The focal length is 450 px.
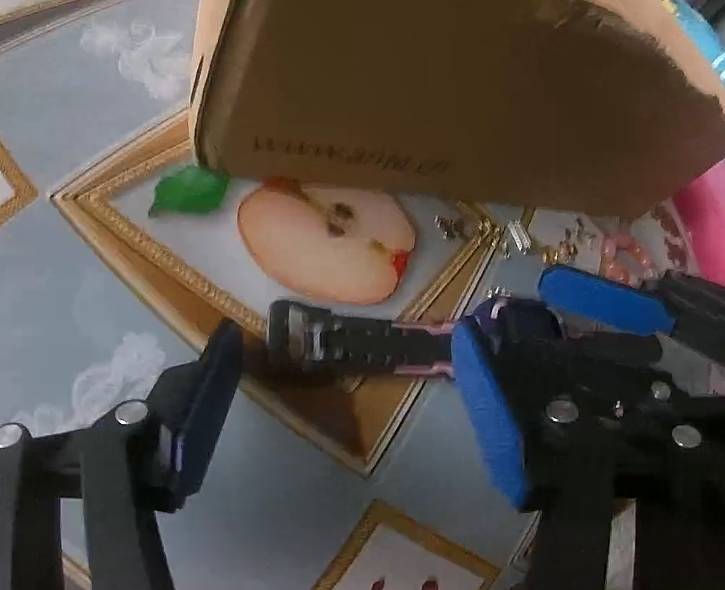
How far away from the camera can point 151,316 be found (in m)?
0.123

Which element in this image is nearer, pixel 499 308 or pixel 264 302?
pixel 264 302

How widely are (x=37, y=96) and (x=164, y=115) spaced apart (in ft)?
0.176

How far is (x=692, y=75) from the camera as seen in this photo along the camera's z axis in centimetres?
22.2

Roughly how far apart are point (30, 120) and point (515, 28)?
0.540 ft

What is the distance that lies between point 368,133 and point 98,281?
9.9cm

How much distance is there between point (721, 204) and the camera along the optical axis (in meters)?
0.368

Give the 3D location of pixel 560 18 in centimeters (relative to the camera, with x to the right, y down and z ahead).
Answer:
(5.6, -7.3, 9.6)

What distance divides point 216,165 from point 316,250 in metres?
0.046

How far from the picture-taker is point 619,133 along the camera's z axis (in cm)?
16.2

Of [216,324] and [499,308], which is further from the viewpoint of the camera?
[499,308]

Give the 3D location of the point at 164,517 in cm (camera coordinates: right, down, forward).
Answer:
(-5.3, 6.4, 10.4)

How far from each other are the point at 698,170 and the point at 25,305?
345 mm

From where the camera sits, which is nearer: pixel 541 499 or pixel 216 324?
pixel 541 499

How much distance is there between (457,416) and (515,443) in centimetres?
8.7

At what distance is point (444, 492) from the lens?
0.145 m

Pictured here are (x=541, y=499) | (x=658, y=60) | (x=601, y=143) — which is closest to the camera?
(x=541, y=499)

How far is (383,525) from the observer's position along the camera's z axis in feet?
0.431

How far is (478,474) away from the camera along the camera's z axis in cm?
15.3

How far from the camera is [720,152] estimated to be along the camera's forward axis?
20.0 centimetres

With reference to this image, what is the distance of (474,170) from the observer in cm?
17.4

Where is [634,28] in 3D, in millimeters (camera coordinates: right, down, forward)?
(89, -80, 104)

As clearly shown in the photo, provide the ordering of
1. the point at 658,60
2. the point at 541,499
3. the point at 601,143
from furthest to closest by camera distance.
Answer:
1. the point at 601,143
2. the point at 658,60
3. the point at 541,499
